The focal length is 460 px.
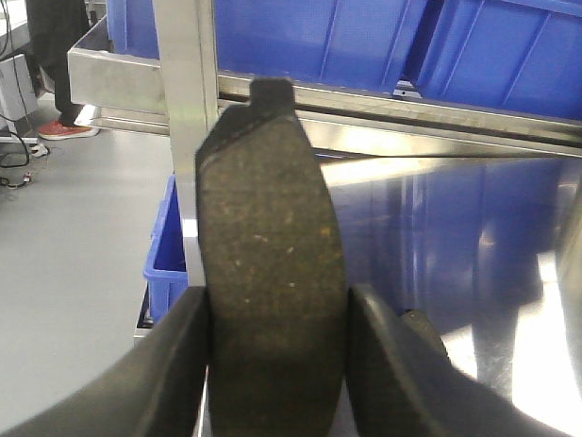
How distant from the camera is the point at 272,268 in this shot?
104 millimetres

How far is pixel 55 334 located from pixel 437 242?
49.01 inches

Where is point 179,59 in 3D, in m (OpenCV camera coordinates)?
(-0.132, -0.188, 0.544)

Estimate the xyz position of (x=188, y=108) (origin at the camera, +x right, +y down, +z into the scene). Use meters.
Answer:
(-0.129, -0.139, 0.578)

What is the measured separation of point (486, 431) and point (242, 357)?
0.191ft

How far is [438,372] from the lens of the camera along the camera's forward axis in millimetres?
81

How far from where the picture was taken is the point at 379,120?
2.216ft

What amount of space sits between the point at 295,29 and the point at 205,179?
2.071ft

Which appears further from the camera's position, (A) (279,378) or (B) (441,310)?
(B) (441,310)

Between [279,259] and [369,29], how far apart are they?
657mm

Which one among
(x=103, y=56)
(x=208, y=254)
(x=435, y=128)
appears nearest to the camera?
(x=208, y=254)

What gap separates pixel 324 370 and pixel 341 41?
0.656 metres

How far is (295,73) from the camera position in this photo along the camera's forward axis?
71.4cm

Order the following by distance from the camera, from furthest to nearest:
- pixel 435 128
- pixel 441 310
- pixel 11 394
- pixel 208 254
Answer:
1. pixel 11 394
2. pixel 435 128
3. pixel 441 310
4. pixel 208 254

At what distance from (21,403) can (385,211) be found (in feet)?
3.700

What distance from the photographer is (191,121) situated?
1.932ft

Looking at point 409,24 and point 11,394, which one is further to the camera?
point 11,394

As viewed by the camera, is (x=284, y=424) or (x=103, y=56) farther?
(x=103, y=56)

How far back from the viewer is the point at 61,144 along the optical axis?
7.402 feet

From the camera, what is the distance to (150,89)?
1.991 feet

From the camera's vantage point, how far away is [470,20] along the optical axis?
64.5cm

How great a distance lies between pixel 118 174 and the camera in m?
2.077

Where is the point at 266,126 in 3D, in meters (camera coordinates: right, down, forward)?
(-0.005, -0.020, 0.103)
